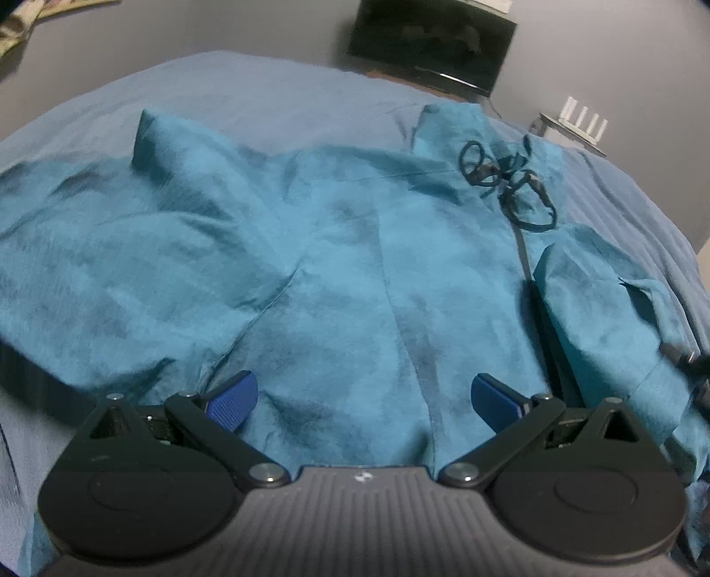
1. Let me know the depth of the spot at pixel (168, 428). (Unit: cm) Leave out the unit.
8
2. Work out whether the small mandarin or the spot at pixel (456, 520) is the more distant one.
Small mandarin not visible
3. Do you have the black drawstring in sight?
Yes
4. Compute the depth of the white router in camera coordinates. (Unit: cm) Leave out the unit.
146
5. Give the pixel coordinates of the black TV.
(432, 42)
